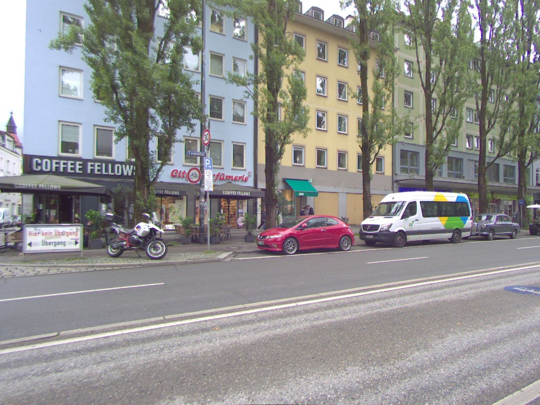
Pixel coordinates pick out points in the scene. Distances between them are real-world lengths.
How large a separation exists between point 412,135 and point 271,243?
85.2 feet

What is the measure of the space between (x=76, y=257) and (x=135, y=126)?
5865 mm

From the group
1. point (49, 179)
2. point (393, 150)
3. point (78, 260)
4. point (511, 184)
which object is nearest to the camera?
point (78, 260)

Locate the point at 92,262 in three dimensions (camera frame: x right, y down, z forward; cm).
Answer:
(-495, 163, 944)

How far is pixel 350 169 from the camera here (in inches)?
1125

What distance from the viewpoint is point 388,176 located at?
101 feet

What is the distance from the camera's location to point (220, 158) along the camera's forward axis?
2312 centimetres

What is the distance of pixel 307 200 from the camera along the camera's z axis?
1041 inches

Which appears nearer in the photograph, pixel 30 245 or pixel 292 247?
pixel 30 245

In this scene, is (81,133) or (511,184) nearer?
(81,133)

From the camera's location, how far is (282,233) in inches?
481

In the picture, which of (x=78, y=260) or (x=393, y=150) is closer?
(x=78, y=260)

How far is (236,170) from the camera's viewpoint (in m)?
23.6

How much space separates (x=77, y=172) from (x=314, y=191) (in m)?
15.2

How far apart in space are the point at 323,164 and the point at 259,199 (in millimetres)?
6678

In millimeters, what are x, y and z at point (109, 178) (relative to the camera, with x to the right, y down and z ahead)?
(-9335, -1355, 19638)

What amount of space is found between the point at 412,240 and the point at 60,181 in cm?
1643

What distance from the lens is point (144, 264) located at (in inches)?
381

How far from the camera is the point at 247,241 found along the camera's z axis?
51.5ft

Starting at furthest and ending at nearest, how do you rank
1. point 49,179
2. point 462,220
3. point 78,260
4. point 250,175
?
point 250,175 → point 462,220 → point 49,179 → point 78,260

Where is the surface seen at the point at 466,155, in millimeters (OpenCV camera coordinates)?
(22010, -5045, 36587)

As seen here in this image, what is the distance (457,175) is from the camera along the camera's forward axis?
33.2m

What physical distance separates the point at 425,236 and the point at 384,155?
16225mm
